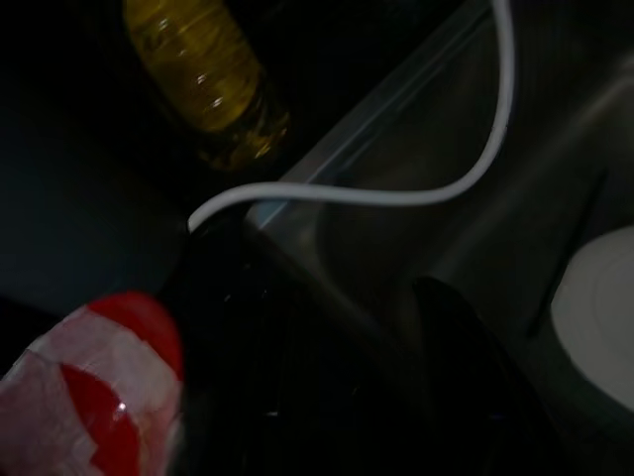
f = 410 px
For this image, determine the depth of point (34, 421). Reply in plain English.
Estimated at 20.1 centimeters.

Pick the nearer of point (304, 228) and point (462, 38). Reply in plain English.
Point (304, 228).

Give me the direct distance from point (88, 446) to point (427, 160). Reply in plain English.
They're about 33.3 centimeters apart.

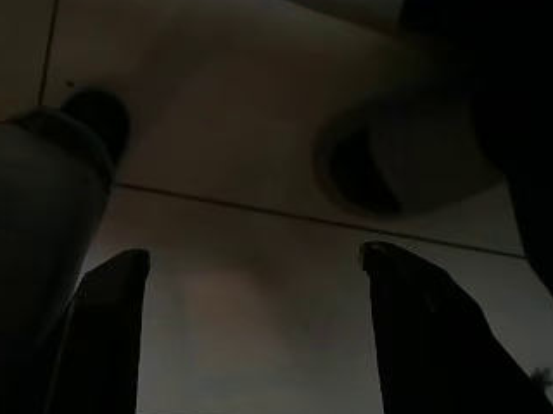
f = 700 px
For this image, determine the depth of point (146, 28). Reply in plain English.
Estimated at 57.6 centimeters.

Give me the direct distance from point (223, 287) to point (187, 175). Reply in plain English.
They're about 11.2 centimeters apart.

